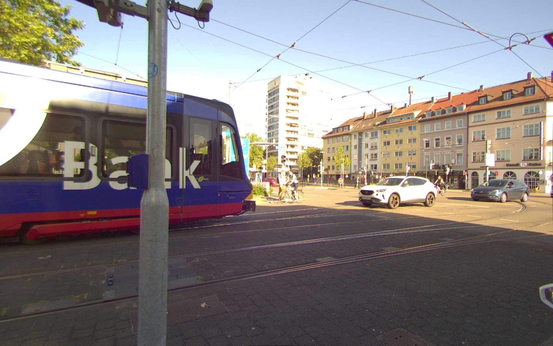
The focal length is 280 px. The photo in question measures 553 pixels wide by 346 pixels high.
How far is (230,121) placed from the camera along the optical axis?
7.63 m

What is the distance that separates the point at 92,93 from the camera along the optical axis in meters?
5.74

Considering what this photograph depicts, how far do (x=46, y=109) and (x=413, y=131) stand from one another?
6932 centimetres

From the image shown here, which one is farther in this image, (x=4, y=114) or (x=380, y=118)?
(x=380, y=118)

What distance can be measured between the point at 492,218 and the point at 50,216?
12.5 meters

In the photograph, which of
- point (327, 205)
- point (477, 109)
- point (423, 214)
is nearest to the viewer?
point (423, 214)

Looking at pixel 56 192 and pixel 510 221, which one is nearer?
pixel 56 192

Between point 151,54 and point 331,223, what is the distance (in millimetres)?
7278

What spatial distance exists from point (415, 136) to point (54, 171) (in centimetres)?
6896

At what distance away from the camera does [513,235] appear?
22.7 ft

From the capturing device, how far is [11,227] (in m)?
5.06

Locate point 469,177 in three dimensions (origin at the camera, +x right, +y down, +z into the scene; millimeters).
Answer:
(36909, 474, 54808)

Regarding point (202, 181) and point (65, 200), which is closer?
point (65, 200)

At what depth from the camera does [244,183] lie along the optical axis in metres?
7.96

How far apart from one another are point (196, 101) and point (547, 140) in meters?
58.4

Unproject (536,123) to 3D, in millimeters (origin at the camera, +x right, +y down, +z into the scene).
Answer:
(41310, -7869, 45439)

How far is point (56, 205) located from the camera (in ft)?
17.7

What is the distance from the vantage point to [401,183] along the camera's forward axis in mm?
13687

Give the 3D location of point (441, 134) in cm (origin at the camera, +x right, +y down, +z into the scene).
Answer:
(3397, -812, 5902)

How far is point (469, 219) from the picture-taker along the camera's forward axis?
31.6ft

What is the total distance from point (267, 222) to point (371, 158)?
234 ft

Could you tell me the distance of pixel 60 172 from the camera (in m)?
5.46

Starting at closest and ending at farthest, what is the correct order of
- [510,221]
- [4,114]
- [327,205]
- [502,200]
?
[4,114], [510,221], [327,205], [502,200]
